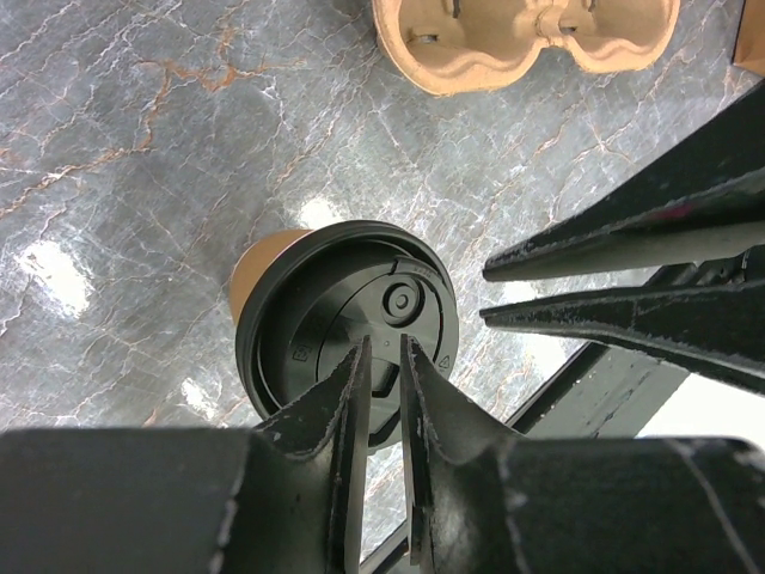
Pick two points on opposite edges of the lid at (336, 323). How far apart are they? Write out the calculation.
Physical size ≈ 8.0 cm
Edge pixels: (248, 298), (453, 357)
Size in pixels = √((453 − 248)² + (357 − 298)²) = 213 px
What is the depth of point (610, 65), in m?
0.271
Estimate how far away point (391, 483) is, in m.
0.321
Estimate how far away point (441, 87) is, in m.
0.220
